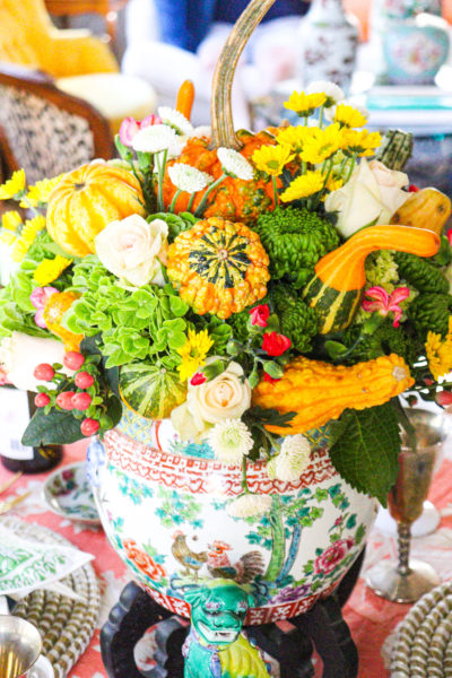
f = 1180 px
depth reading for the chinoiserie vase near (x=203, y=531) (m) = 1.134
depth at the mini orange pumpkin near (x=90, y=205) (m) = 1.138
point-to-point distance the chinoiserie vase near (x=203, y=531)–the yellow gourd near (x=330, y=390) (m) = 0.186
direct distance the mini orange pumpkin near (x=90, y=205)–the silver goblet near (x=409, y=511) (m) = 0.519
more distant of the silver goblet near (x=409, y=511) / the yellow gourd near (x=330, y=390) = silver goblet
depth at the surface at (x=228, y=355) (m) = 1.097
